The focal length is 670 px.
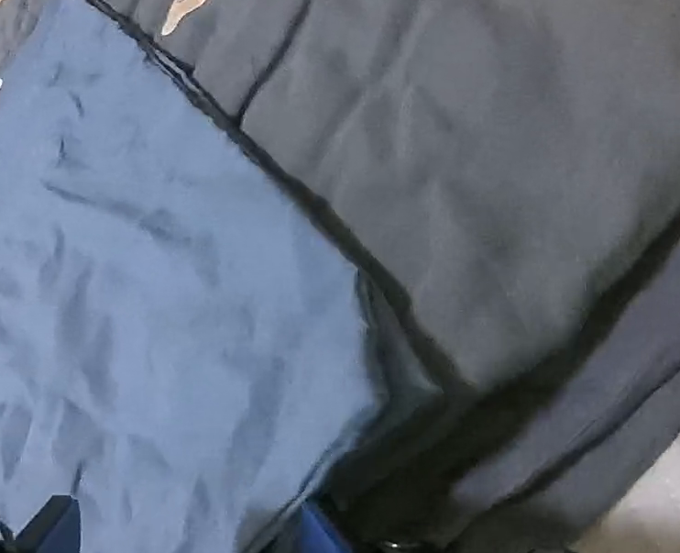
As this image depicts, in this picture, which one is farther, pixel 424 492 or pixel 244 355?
pixel 244 355

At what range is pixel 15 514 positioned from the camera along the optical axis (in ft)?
0.896

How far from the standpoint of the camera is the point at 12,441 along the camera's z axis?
0.295m

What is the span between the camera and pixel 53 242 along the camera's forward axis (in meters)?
0.340

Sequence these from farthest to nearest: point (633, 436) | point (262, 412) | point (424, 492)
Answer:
1. point (262, 412)
2. point (424, 492)
3. point (633, 436)

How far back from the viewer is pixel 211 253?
0.241 metres

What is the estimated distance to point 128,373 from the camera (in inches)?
9.98

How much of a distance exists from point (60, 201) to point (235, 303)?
0.589 feet

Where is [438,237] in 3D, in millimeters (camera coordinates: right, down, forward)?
(27, -11, 186)

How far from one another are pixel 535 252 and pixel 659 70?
5.8cm

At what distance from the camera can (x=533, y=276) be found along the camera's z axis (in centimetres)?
16.7

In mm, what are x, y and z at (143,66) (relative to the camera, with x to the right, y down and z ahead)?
(-94, -107, 322)

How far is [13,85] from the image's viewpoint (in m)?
0.491

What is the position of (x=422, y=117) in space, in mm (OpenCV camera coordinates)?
(25, -46, 197)

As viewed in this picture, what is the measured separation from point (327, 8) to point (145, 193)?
0.113m

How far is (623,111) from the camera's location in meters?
0.159

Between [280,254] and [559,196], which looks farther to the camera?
[280,254]

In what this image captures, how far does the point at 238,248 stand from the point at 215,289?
0.65 inches

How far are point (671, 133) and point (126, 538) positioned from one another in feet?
0.700

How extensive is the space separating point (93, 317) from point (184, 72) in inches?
4.79

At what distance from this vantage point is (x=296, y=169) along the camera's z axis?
230 mm

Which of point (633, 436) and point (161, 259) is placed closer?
point (633, 436)

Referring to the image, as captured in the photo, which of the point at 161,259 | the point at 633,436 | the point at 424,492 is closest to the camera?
the point at 633,436
